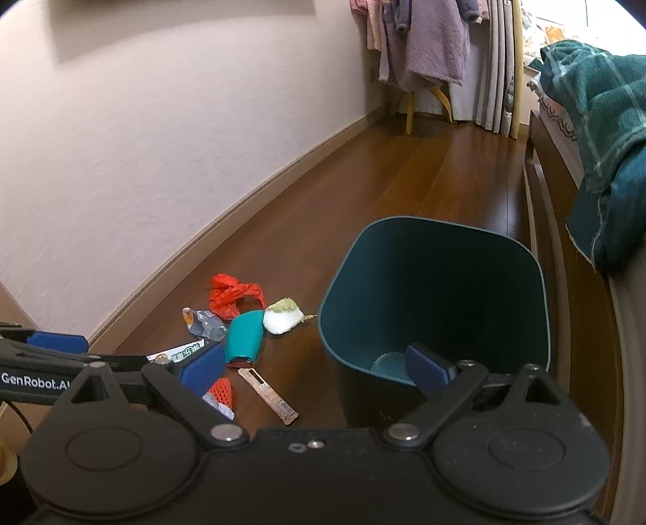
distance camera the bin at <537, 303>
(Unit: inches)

9.9 in

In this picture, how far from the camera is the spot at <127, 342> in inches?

25.4 in

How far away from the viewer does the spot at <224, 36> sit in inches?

24.8 in

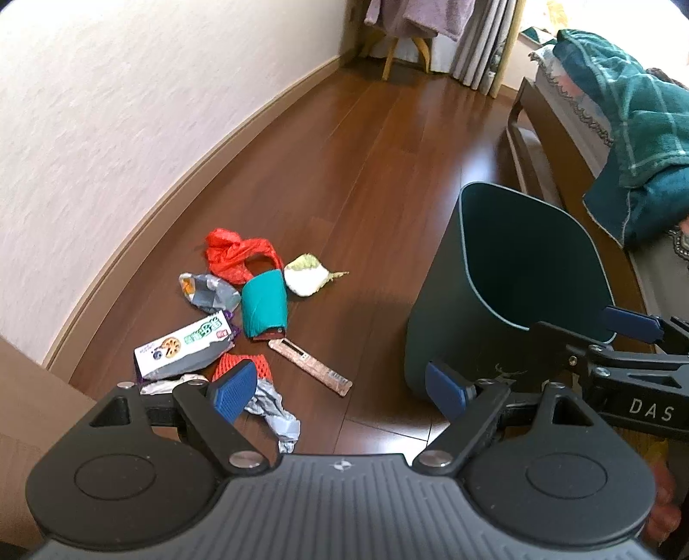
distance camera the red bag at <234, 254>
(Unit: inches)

23.4 in

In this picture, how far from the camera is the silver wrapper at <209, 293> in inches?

21.6 in

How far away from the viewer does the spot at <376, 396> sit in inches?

20.0 in

